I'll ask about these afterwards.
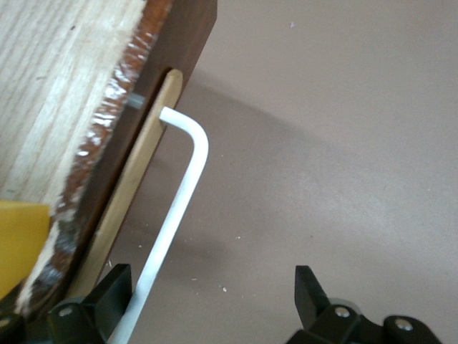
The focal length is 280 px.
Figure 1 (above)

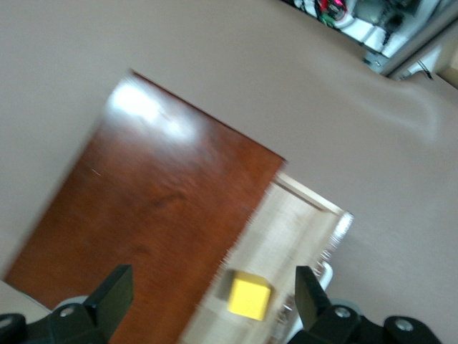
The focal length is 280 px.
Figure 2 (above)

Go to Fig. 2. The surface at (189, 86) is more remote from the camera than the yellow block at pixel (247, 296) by 20.6cm.
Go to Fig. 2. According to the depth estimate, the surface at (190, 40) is 61.6cm from the camera.
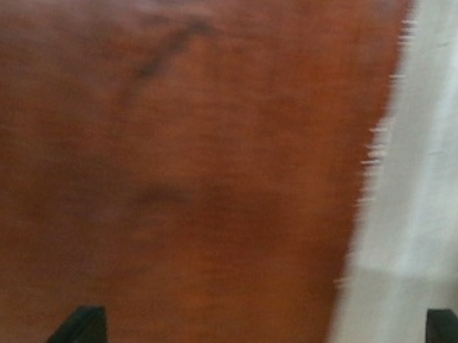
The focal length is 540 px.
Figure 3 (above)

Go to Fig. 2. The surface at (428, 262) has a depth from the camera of 55.7cm.
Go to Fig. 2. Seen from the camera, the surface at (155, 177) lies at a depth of 38.0cm.
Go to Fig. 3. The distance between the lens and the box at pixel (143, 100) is 27.9cm.
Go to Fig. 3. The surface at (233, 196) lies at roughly 28.3cm from the camera.
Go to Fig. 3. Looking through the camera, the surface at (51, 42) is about 28.0cm away.
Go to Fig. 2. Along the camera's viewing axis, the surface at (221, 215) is 37.1cm out.
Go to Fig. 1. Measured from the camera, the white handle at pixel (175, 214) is 13.6cm away.
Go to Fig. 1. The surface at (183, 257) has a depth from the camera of 28.2cm.
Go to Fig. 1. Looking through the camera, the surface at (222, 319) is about 27.8cm away.
